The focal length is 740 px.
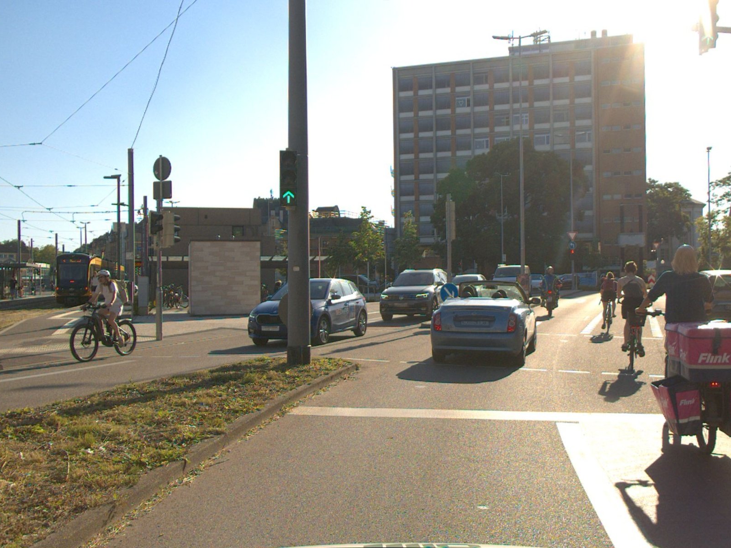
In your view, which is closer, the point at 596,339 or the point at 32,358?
the point at 32,358

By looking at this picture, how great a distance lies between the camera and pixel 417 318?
26086 millimetres

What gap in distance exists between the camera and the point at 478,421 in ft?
25.3

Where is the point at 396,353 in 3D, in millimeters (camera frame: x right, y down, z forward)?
(600, 1471, 14399)

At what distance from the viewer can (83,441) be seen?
6023 millimetres

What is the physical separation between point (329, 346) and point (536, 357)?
4.46 metres

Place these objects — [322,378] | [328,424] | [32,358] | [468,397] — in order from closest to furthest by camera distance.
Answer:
1. [328,424]
2. [468,397]
3. [322,378]
4. [32,358]

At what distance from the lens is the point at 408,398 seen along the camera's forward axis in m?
9.13

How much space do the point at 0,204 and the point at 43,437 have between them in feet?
38.5

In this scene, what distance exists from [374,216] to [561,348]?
34238mm

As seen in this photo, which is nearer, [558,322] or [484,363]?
[484,363]

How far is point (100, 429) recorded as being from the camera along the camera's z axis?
6445 mm

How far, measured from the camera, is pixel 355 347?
15.5m

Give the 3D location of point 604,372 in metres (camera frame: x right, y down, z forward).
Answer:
(3.82, 1.51, 11.71)

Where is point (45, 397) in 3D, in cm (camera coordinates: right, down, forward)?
(-402, 148, 939)

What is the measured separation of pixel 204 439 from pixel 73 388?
4538 mm

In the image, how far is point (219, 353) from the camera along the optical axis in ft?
49.5

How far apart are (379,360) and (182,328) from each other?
10938 millimetres

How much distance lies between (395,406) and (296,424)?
150 centimetres

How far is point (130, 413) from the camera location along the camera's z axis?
722cm

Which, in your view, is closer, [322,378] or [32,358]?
[322,378]

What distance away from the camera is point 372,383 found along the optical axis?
34.3ft

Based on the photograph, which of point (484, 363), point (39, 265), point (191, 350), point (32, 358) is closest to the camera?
point (484, 363)
